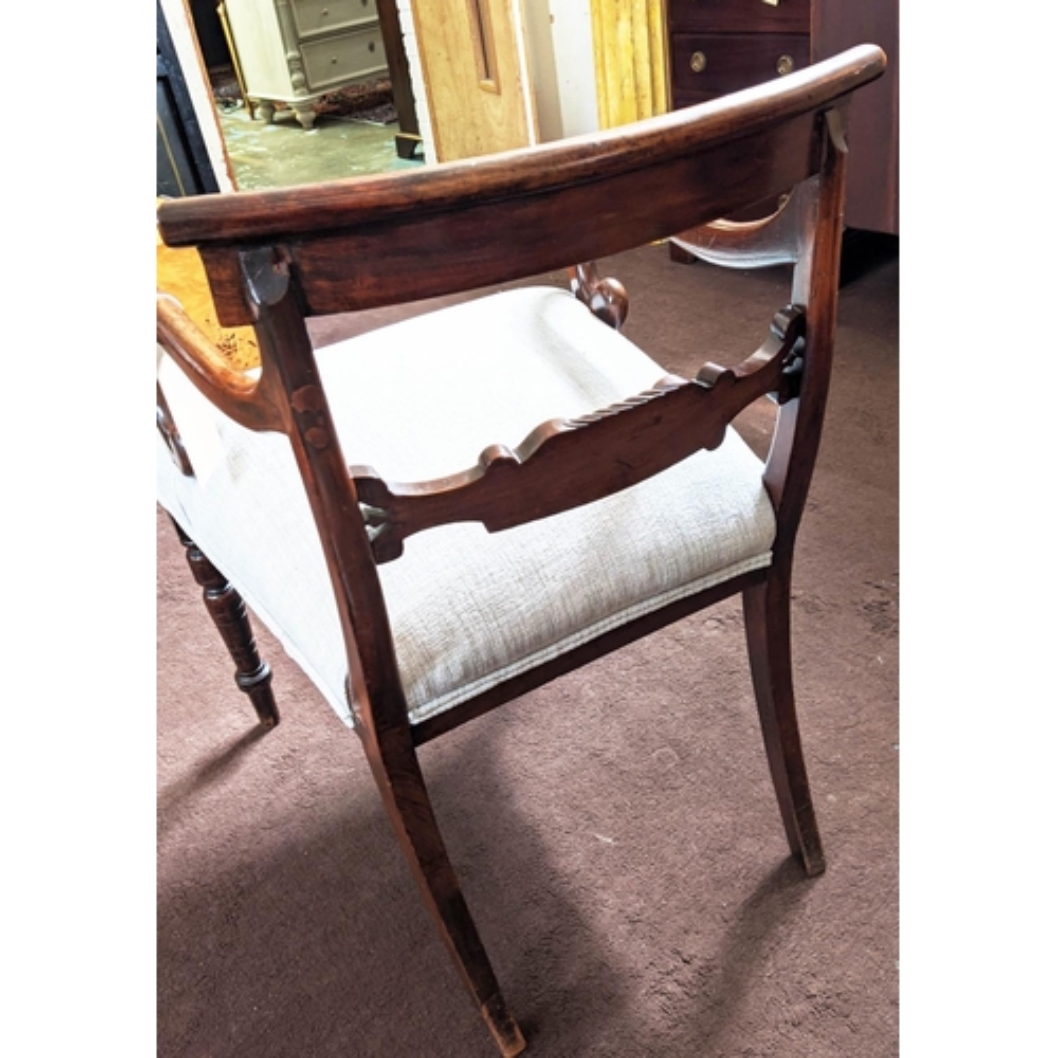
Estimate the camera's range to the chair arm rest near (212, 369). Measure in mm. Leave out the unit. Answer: 1200
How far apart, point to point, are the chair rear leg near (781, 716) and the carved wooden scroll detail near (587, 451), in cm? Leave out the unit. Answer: 48.9
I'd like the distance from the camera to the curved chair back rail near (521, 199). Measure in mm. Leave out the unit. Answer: 1027
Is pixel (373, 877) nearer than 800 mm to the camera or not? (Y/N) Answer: N.
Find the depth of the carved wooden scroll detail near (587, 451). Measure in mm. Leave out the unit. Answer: 1166
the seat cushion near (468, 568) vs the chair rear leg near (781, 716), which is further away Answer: chair rear leg
